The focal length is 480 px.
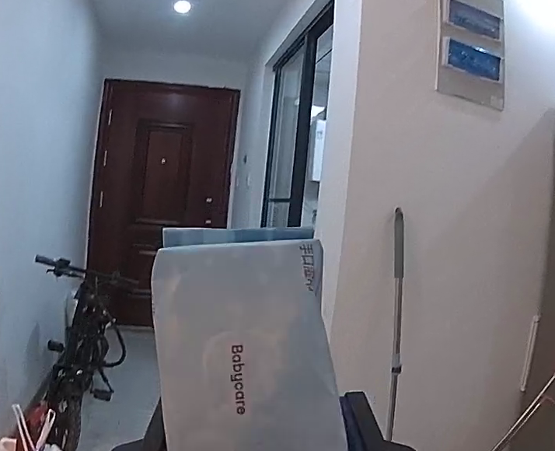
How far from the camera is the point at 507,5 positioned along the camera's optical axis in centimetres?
171.5

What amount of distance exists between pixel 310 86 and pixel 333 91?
80.1 centimetres

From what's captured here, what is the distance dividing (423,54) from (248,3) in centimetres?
158.7

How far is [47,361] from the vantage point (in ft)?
8.219

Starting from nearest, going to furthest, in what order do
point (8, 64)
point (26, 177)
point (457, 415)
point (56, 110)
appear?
1. point (8, 64)
2. point (457, 415)
3. point (26, 177)
4. point (56, 110)

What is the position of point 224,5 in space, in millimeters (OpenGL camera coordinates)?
(-333, 1440, -2875)

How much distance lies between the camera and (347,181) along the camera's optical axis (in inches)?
62.43

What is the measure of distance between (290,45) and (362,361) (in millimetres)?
2007

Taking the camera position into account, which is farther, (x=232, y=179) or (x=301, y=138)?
(x=232, y=179)

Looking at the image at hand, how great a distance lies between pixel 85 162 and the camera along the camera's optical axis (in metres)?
3.492

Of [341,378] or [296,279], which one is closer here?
[296,279]

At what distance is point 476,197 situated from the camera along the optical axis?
1698 millimetres

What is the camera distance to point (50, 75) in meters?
2.207

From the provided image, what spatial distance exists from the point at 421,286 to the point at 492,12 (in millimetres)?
1169

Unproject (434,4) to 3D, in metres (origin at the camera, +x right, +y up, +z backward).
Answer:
(0.599, 0.864, -1.635)

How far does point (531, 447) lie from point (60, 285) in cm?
284.3

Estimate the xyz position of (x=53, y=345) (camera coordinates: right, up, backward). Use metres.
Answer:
(-1.216, -0.627, -2.326)

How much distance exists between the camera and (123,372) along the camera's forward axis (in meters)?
2.960

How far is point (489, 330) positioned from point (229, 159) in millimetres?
2948

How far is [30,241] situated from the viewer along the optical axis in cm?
217.2

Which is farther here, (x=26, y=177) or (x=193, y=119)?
(x=193, y=119)

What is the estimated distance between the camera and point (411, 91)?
1.624 m

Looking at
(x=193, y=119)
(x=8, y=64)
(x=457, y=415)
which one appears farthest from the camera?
(x=193, y=119)
